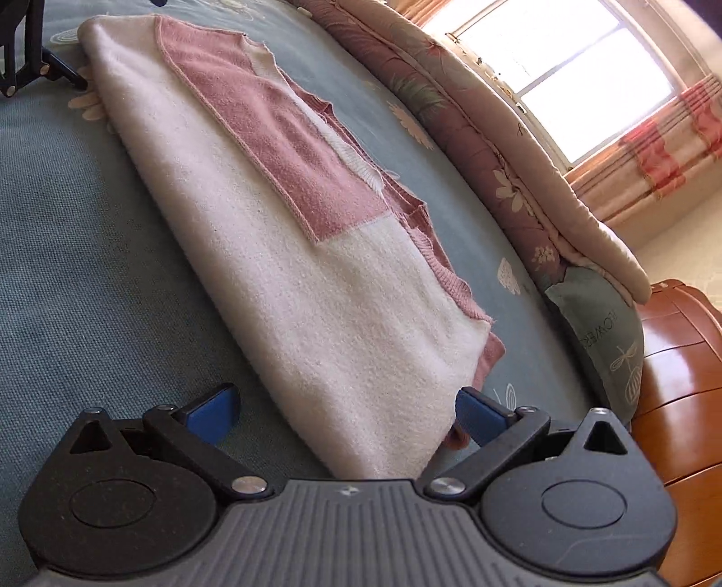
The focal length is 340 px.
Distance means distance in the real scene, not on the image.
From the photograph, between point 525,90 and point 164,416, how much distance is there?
2652 mm

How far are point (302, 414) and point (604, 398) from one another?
2.688 ft

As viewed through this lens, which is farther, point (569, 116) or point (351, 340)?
point (569, 116)

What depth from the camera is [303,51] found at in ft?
1.560

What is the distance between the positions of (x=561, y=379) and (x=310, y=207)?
55.5 centimetres

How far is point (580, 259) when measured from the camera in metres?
0.715

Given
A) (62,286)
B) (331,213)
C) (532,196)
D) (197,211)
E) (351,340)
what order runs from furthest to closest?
(532,196), (331,213), (351,340), (197,211), (62,286)

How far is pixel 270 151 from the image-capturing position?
0.686 ft

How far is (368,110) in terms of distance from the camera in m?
0.503

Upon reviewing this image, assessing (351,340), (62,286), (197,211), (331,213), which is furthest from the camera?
(331,213)

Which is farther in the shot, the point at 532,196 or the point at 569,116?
the point at 569,116

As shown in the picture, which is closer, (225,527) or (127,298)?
(225,527)

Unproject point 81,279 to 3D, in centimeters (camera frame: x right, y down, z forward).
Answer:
(-11.4, -1.3, 10.9)

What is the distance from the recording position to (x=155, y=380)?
0.117 m

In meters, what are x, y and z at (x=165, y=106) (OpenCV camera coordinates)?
(-0.113, -0.124, 0.155)

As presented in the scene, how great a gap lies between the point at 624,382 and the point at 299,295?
0.826 m

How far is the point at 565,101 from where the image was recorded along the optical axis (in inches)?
65.63

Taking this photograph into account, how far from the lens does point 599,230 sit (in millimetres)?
666

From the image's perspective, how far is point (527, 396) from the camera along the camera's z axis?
1.216ft

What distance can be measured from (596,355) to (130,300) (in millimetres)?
821

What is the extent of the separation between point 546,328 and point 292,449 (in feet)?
2.026

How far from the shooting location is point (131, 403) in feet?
0.347

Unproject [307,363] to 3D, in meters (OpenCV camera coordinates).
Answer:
(-0.018, 0.023, 0.145)
